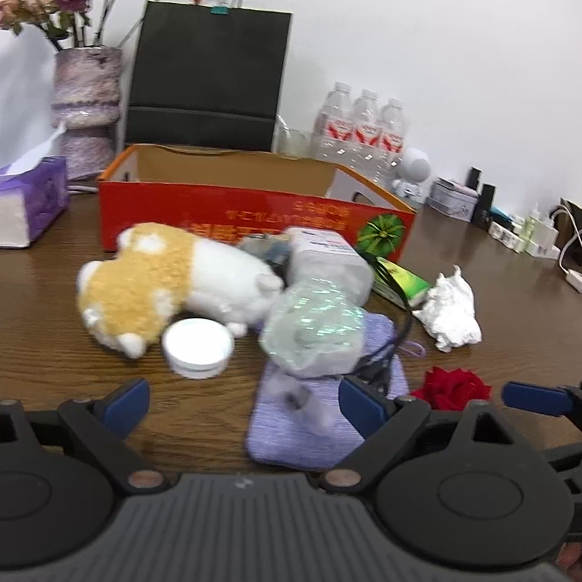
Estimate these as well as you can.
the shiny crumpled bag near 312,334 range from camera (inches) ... 7.0
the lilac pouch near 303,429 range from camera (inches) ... 6.8
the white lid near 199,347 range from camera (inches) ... 7.9
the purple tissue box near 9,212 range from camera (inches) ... 10.8
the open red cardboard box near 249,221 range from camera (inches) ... 12.7
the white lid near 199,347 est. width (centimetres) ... 4.3
